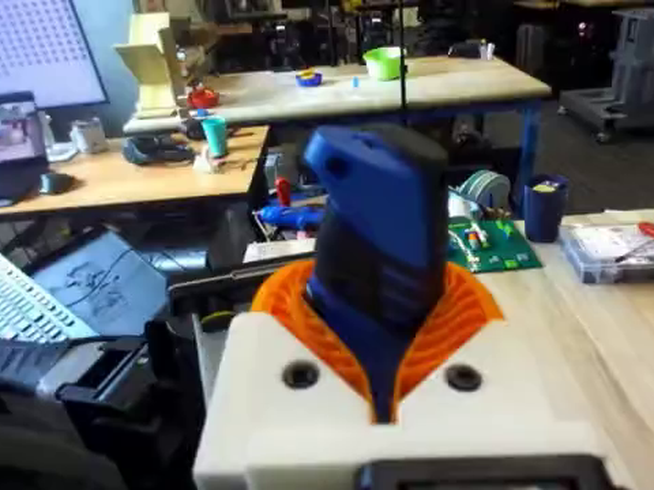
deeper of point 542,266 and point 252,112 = point 252,112
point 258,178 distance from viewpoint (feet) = 5.6
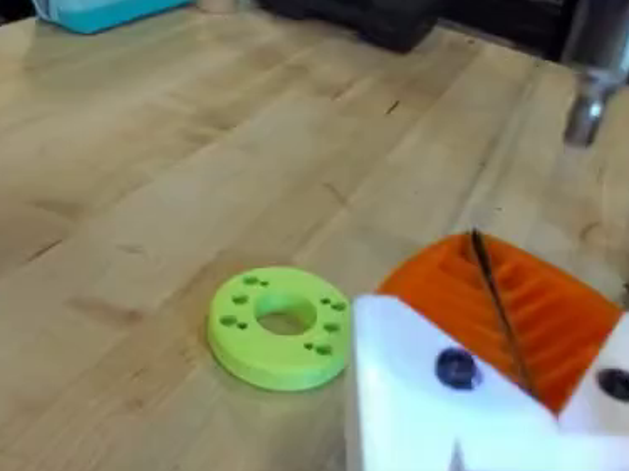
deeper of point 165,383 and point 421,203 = point 421,203
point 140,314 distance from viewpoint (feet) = 1.2
